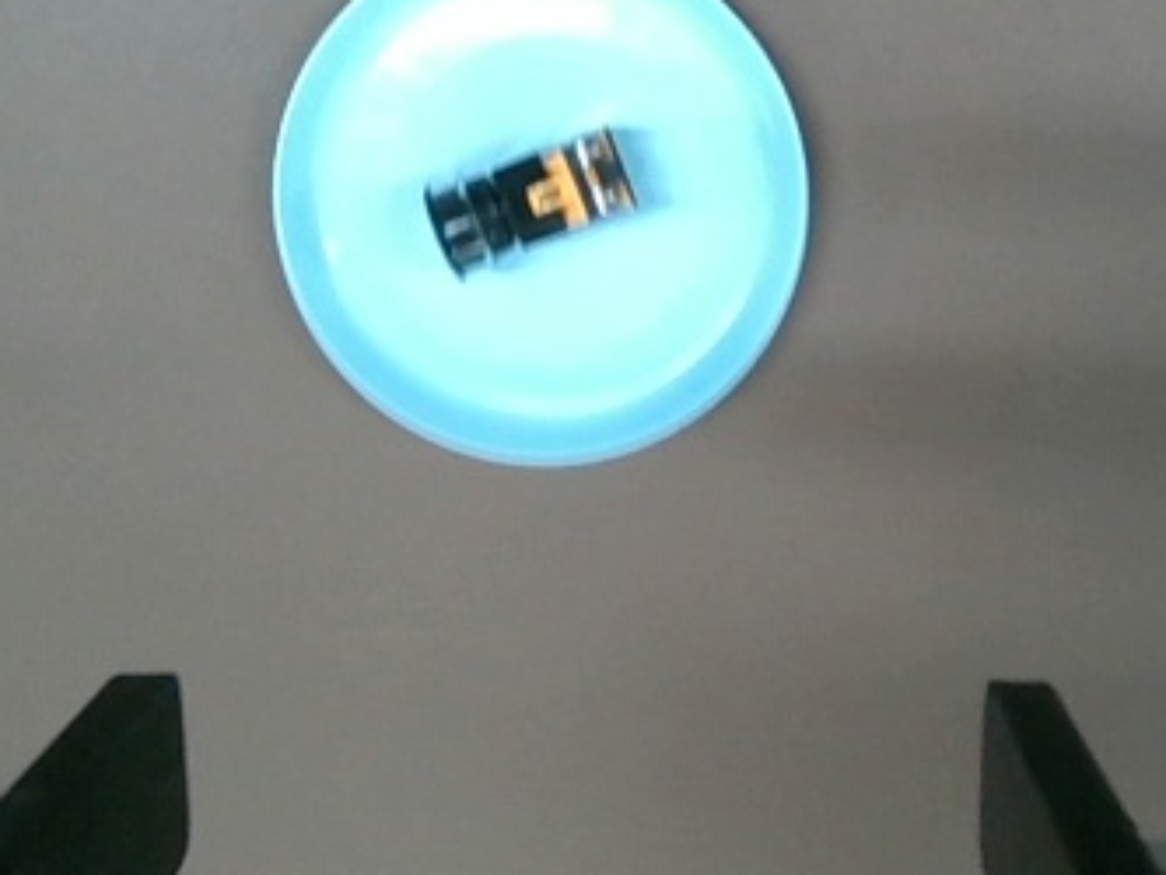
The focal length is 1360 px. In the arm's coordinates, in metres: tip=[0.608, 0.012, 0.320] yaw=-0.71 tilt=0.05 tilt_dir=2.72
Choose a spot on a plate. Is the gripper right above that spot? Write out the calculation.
Plate: at (544, 355)
Spot straight below the gripper: (685, 325)
Offset right in the image ≈ -0.051 m
Offset up in the image ≈ -0.010 m
Image right, in the arm's axes = (cos(yaw), sin(yaw)) = (cos(-0.71), sin(-0.71)) = (0.758, -0.652)
Image up, in the arm's axes = (-sin(yaw), cos(yaw)) = (0.652, 0.758)
Move = offset right * image right + offset up * image up = -0.051 * (0.758, -0.652) + (-0.010) * (0.652, 0.758) = (-0.045, 0.026) m
Goal = tip + move = (0.608, 0.012) + (-0.045, 0.026) = (0.563, 0.038) m
Distance to move = sqrt((-0.045)^2 + 0.026^2) = 0.052 m
Lined up (within 0.02 m)? 0.052 >= 0.02, so no
